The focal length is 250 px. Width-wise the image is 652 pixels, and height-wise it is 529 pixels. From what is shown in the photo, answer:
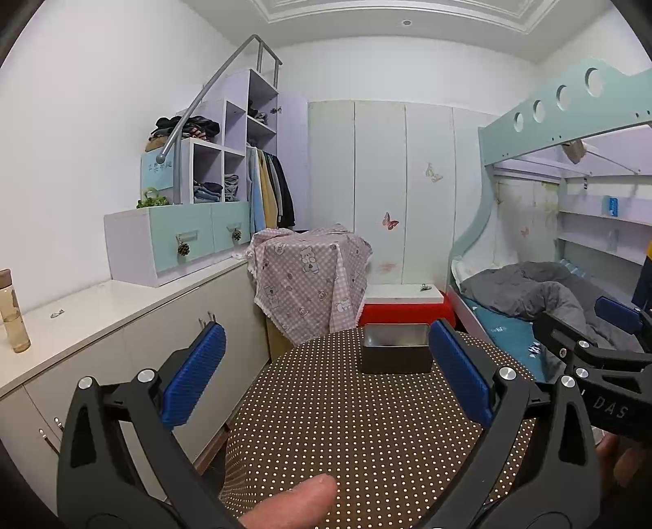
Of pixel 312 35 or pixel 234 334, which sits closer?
pixel 234 334

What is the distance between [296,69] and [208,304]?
1975mm

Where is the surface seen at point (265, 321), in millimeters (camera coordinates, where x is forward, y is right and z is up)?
(1414, -364, -412)

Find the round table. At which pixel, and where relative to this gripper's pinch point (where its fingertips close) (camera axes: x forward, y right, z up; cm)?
(367, 427), offset (17.9, 6.1, -23.2)

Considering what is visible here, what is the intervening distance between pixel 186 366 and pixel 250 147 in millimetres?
1538

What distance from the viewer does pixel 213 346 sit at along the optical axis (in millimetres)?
99

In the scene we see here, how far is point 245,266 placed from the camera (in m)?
1.21

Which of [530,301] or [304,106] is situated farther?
[304,106]

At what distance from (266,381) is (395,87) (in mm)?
2093

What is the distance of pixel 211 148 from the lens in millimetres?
1051

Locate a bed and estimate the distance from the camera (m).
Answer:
(530, 293), 1.021 m

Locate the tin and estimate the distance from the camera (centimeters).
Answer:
(396,354), 43.0 centimeters

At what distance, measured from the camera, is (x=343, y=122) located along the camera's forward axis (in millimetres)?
1771

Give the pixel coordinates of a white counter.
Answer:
(102, 305)

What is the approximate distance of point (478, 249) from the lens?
174.9 centimetres

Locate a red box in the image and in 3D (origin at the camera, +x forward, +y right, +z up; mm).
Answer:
(404, 315), at (1604, 515, -432)

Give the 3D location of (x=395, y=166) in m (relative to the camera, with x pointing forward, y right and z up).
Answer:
(1.772, 0.514, 0.644)

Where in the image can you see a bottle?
(12,313)

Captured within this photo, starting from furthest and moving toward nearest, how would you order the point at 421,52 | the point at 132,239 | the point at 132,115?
the point at 421,52 → the point at 132,115 → the point at 132,239

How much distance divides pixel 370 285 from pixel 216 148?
143.8 cm

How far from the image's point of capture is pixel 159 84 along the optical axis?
0.93 m

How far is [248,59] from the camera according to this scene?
1.65 metres

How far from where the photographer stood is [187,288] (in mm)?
795
